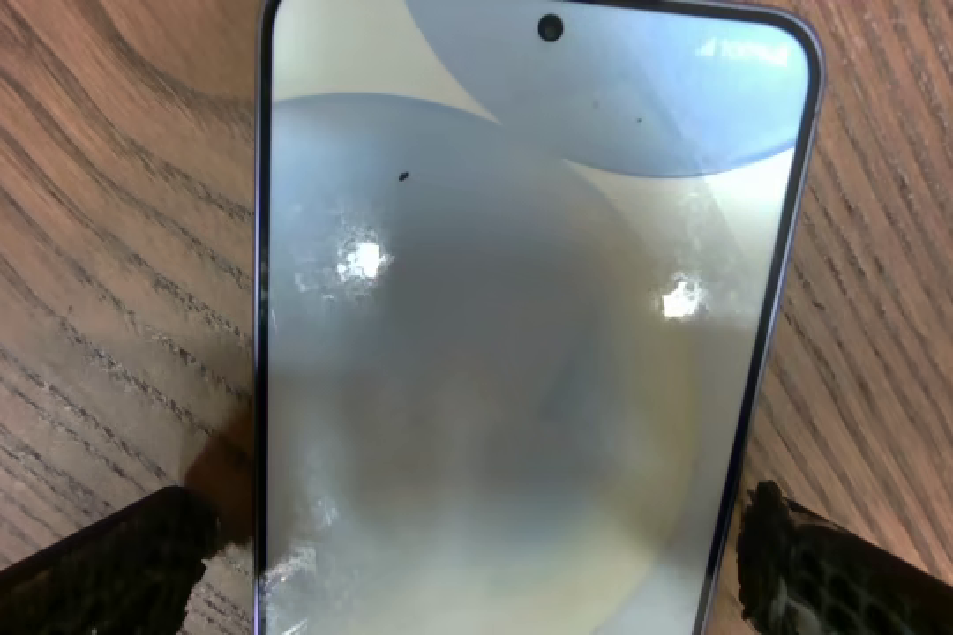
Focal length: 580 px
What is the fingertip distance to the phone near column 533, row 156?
Roughly 5.9 centimeters.
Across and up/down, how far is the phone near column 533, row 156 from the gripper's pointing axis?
Right 0.9 centimeters, up 5.7 centimeters.
